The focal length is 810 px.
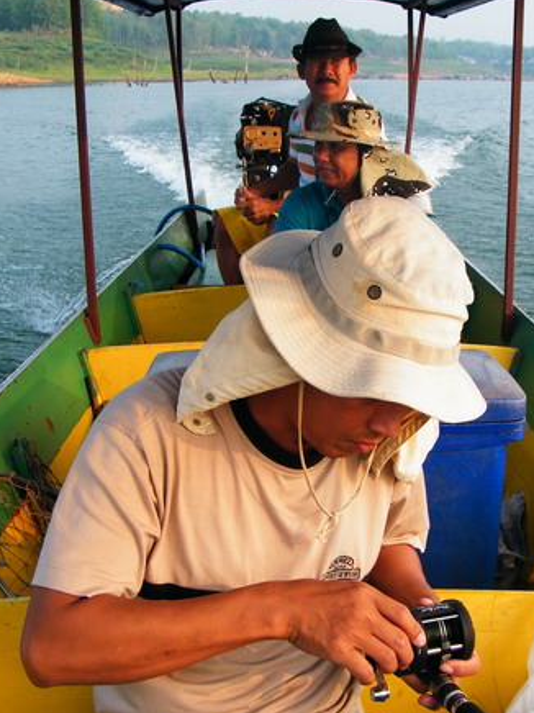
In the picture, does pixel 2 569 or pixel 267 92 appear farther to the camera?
pixel 267 92

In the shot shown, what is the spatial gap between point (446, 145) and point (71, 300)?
15749mm

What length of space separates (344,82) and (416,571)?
10.6 feet

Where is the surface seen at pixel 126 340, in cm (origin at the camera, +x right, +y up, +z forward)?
(-88, 10, 525)

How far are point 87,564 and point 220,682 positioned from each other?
1.39 ft

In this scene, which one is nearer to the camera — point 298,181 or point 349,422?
point 349,422

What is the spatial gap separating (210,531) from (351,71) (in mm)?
3584

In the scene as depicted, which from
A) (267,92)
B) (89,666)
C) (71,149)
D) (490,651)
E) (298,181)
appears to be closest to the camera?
(89,666)

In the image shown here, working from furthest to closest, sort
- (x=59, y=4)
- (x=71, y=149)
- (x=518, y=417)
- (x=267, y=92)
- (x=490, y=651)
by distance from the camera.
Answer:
(x=59, y=4), (x=267, y=92), (x=71, y=149), (x=518, y=417), (x=490, y=651)

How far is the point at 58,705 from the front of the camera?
2.13 m

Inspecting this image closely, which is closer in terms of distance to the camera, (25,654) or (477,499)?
(25,654)

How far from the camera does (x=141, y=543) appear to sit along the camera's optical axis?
5.03 feet

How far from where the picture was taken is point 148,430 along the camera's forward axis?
156 centimetres

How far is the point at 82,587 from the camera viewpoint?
1.46 m

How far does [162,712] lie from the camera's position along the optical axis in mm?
1660

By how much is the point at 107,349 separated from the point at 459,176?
16.6 metres

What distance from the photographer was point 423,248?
1.45 meters

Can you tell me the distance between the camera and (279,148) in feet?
16.5

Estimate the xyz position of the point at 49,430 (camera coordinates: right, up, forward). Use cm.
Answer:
(-95, -33, 365)

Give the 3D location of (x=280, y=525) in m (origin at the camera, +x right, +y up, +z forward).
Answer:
(0.03, -0.35, 1.65)

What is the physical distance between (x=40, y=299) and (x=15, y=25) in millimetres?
78511

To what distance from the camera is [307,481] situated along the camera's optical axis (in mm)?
1641

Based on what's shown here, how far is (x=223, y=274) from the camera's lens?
5845mm
